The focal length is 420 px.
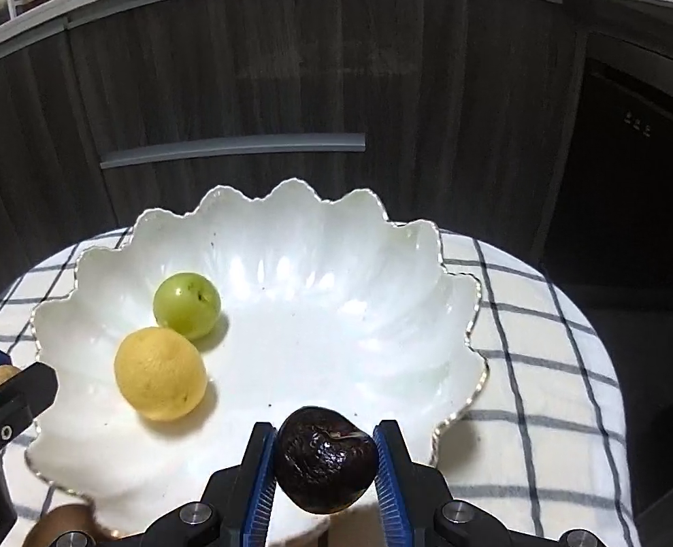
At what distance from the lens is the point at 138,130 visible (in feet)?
2.568

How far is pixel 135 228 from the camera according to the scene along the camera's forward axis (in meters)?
0.312

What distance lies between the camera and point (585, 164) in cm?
64.8

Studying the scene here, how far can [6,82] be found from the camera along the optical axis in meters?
0.672

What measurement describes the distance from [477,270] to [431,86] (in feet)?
1.603

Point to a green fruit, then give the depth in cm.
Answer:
[187,305], 26.7 cm

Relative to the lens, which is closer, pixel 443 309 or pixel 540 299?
pixel 443 309

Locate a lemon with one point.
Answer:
(160, 373)

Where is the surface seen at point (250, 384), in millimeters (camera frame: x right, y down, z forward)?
(-56, 71, 261)

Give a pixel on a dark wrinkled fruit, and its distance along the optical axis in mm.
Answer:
(325, 468), 96 mm

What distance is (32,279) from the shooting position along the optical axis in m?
0.377

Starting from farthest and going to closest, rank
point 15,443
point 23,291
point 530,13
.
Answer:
point 530,13 → point 23,291 → point 15,443

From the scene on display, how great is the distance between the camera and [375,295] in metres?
0.304

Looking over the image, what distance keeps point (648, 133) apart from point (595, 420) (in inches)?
17.71

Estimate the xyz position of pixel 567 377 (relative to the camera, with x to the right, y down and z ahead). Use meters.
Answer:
(0.167, 0.070, 0.264)

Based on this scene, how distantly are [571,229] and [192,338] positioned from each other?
72.0 centimetres

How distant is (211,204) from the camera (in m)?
0.341

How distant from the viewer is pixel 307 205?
0.339 metres

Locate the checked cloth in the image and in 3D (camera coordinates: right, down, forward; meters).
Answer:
(543, 345), at (0.157, 0.051, 0.288)

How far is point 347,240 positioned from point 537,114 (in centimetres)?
61.1

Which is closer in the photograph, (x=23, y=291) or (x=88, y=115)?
(x=23, y=291)
